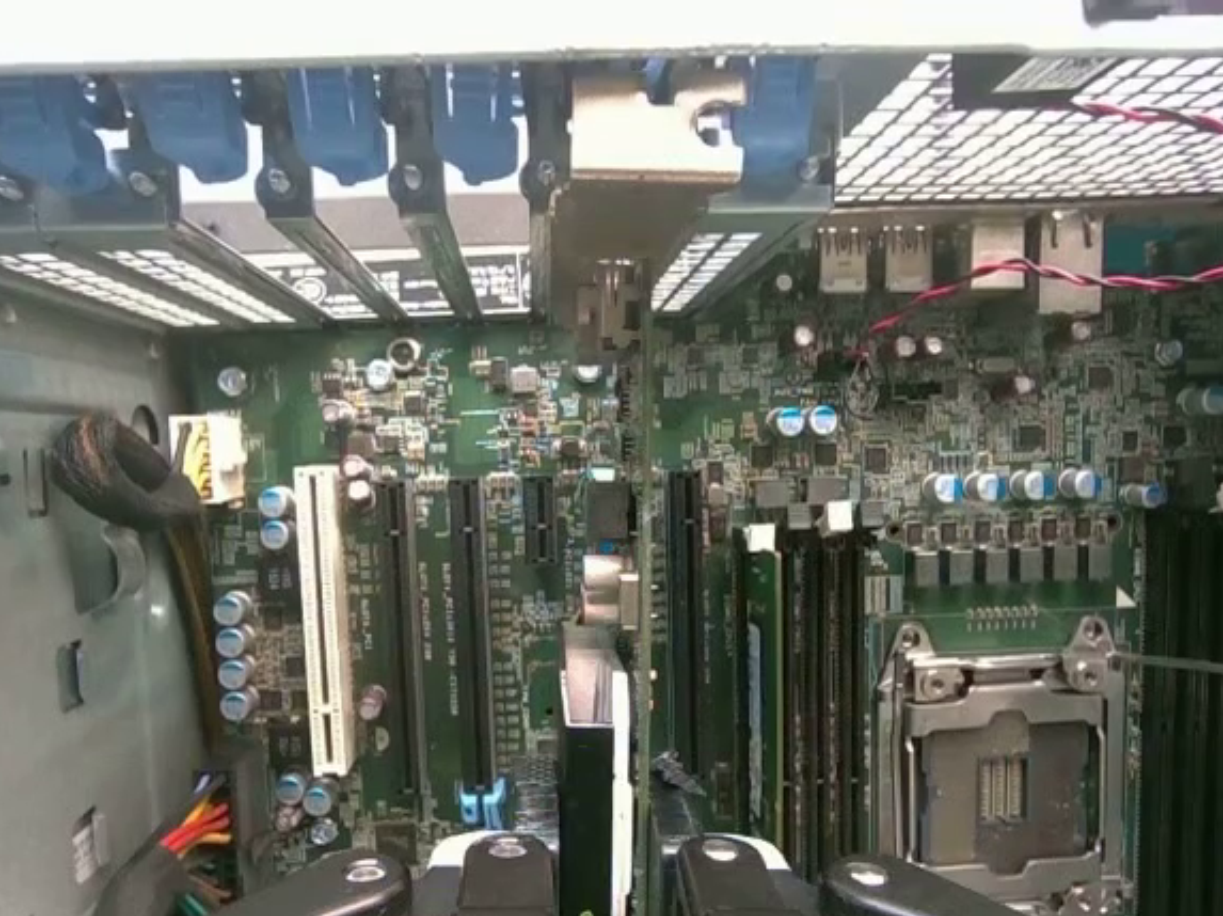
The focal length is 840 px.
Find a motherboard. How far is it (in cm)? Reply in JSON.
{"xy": [895, 522], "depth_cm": 24.5}
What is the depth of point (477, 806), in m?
0.237
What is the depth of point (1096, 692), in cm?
24.8
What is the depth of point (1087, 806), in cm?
25.3
